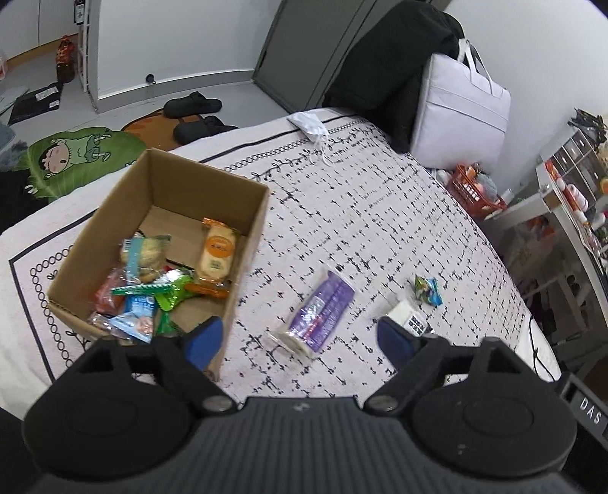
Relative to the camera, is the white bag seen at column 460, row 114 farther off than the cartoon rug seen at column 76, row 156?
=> no
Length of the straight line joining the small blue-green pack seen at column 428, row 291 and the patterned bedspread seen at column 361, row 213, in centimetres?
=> 16.2 cm
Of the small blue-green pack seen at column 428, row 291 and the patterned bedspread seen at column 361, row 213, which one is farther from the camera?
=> the patterned bedspread
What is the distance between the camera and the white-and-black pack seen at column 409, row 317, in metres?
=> 0.343 m
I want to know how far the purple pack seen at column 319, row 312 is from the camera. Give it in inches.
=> 12.0 in
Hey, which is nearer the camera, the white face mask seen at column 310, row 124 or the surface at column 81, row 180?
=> the white face mask seen at column 310, row 124
